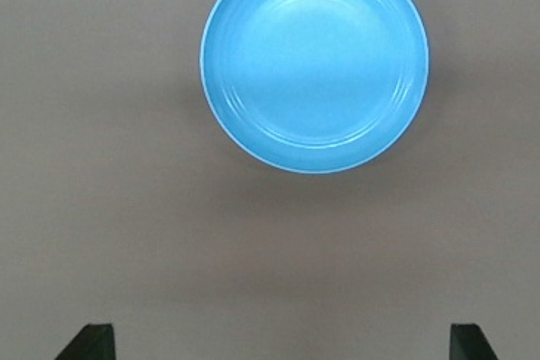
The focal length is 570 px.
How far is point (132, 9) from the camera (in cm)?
50.0
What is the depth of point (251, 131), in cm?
51.5
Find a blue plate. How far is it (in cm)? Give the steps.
Position in the image: (313, 44)
Edge pixels: (201, 60), (427, 60)
Size in pixels = 427 − 201 = 226 px
True size ≈ 19.6 cm
Depth = focal length × true size / size in pixels = 570 × 19.6 / 226 = 49.4 cm
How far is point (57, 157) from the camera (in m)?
0.536
